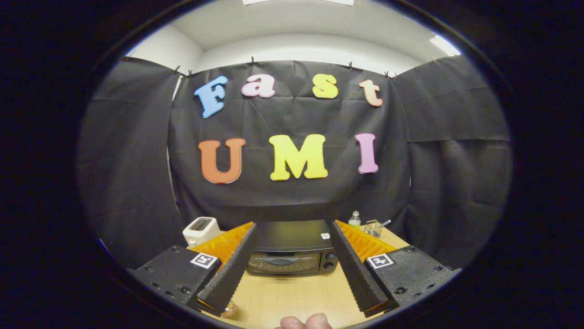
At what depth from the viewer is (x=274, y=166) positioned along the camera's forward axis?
0.865m

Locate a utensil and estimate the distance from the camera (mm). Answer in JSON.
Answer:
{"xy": [374, 227], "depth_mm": 638}

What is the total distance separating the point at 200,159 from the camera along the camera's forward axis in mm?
800

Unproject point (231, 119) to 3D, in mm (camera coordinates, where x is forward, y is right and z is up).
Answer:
(836, -419, 342)

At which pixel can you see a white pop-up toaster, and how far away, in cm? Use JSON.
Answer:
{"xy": [200, 230], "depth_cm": 47.3}

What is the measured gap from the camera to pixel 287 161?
2.869 ft

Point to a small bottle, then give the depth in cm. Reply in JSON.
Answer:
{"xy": [354, 220], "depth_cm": 60.3}

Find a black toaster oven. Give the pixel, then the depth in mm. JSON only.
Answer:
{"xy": [292, 249], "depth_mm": 377}

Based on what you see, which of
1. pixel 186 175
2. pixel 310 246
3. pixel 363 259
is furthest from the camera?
pixel 186 175

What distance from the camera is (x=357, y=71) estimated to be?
94.4cm

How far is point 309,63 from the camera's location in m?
0.902

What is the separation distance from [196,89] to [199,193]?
2.972 feet

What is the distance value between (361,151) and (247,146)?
73.2 cm

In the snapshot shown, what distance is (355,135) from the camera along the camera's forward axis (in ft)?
2.998

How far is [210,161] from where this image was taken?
2.643ft

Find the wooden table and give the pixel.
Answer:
[292, 292]

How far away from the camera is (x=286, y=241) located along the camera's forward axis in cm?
42.3

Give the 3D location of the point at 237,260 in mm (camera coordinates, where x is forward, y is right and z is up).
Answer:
(75, -41, -75)

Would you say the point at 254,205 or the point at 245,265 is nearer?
the point at 245,265

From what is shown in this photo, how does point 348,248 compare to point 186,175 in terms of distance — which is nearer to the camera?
point 348,248

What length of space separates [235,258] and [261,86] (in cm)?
108.6

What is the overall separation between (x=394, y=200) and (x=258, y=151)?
41.44 inches
